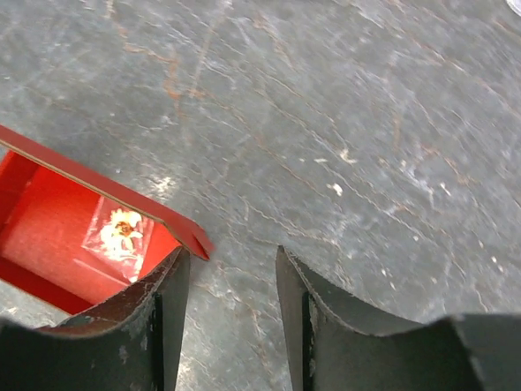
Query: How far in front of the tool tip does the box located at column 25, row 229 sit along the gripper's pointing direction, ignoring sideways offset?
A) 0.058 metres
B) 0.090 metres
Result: A) 0.058 metres
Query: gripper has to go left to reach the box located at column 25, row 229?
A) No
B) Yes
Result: B) Yes
